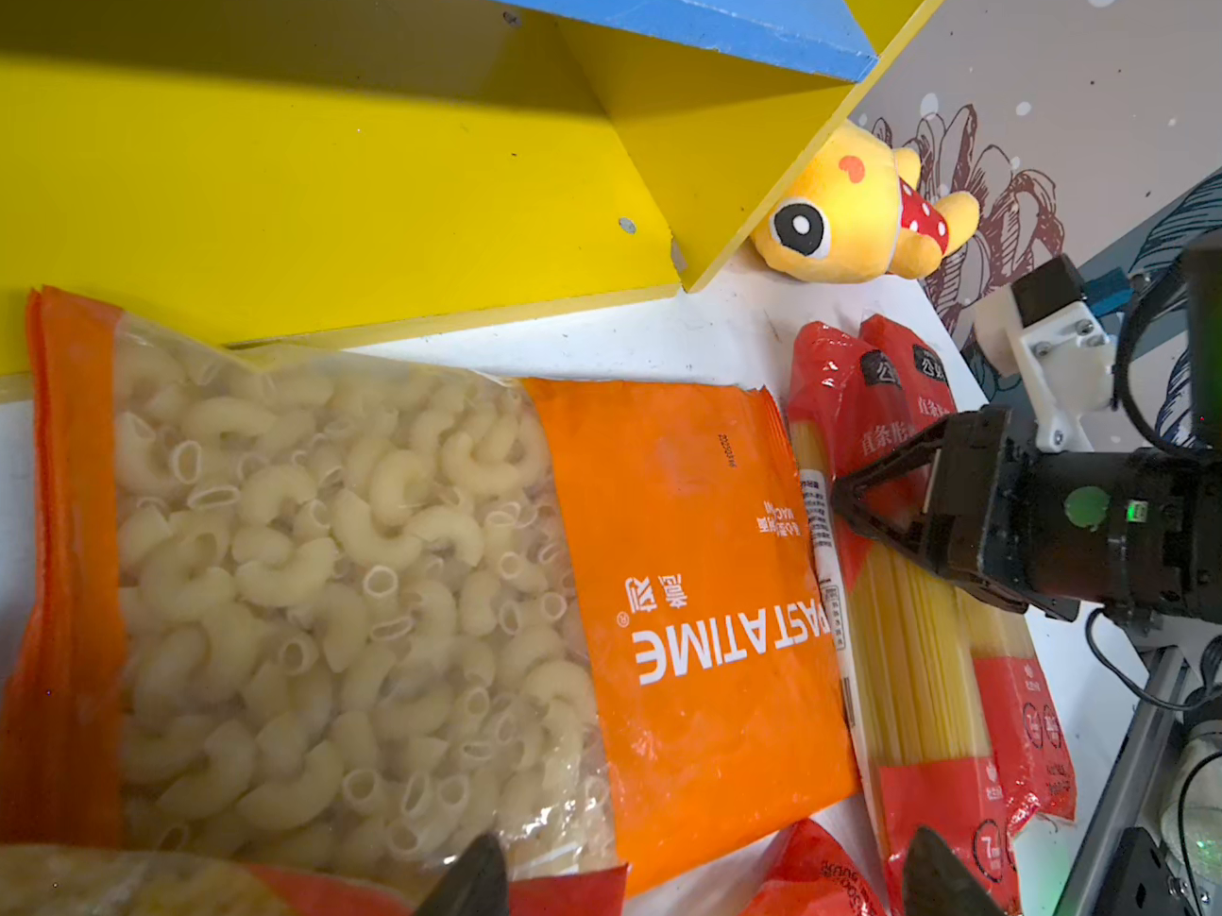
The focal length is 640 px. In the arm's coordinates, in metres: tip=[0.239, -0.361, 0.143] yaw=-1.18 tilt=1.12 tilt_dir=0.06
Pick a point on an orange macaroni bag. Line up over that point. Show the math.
Orange macaroni bag: pixel (683, 579)
Where the gripper would land: (487, 885)
Error right in the picture ≈ 0.056 m
Error up in the picture ≈ 0.091 m
Picture right, in the arm's axes = (cos(yaw), sin(yaw)) = (cos(-1.18), sin(-1.18)) = (0.381, -0.925)
Picture up, in the arm's axes = (-sin(yaw), cos(yaw)) = (0.925, 0.381)
Move = error right × picture right + error up × picture up = 0.056 × (0.381, -0.925) + 0.091 × (0.925, 0.381) = (0.106, -0.017) m
New position = tip + move = (0.239, -0.361) + (0.106, -0.017) = (0.345, -0.378) m
Distance to move = √(0.106² + (-0.017)²) = 0.107 m
Lined up before the move (within 0.02 m)? 0.107 ≥ 0.02, so no
